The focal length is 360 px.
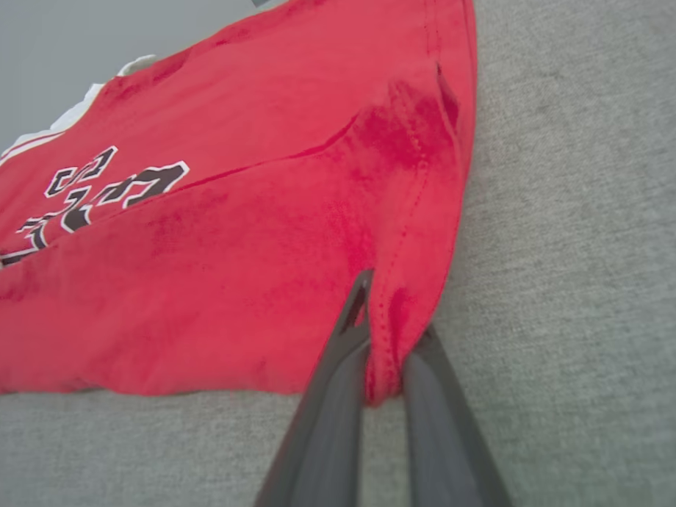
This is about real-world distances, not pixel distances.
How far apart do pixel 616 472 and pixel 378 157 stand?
0.352 ft

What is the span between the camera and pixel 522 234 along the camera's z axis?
10.6 cm

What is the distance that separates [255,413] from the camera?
0.388ft

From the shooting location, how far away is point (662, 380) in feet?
0.254

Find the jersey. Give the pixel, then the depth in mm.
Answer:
[232, 282], 141 mm

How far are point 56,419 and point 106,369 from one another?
0.037 metres

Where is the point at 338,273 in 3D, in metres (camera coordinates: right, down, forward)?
(0.000, 0.007, 0.121)

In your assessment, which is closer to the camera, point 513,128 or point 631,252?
point 631,252

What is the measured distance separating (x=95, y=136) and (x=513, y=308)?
0.301 m

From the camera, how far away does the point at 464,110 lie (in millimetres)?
130

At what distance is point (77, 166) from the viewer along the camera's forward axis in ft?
0.840

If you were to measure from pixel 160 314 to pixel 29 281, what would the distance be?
102 mm

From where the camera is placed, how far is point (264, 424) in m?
0.115

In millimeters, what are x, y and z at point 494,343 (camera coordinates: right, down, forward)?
(43, 25, 97)

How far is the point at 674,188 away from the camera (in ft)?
0.303

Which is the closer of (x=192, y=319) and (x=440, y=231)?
(x=440, y=231)

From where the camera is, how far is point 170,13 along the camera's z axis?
1.993 feet

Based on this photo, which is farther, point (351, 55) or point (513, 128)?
point (351, 55)
